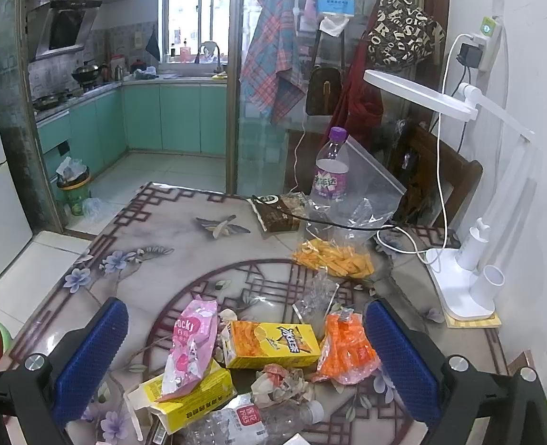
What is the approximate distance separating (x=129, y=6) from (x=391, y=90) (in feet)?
11.328

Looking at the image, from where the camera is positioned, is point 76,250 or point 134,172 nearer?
point 76,250

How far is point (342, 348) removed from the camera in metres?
0.384

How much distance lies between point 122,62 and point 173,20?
2.396 feet

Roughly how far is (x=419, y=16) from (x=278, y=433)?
107.3 cm

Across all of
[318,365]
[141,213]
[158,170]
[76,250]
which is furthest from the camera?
[158,170]

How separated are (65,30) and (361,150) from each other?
2780 millimetres

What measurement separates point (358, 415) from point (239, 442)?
180 millimetres

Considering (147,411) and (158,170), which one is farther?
(158,170)

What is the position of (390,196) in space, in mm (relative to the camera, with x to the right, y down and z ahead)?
(247, -53, 580)

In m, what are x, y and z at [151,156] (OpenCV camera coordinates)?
(-1.220, -0.667, 2.703)

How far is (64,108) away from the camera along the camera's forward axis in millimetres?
1646

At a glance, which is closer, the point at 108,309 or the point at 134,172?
the point at 108,309

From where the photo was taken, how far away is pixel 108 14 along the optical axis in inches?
91.25

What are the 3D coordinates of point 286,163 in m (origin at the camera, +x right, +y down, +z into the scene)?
(0.056, -0.255, 1.243)

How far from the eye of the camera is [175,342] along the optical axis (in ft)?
1.093

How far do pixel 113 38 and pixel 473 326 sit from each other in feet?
12.422

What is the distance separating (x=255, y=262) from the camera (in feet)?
1.881

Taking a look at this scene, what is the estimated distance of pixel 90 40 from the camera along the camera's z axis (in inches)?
87.70

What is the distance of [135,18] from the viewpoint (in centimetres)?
238.6

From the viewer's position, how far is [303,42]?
0.894 meters

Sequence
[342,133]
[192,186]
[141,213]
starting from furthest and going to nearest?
[192,186] > [141,213] > [342,133]

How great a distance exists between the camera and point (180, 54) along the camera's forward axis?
2667mm
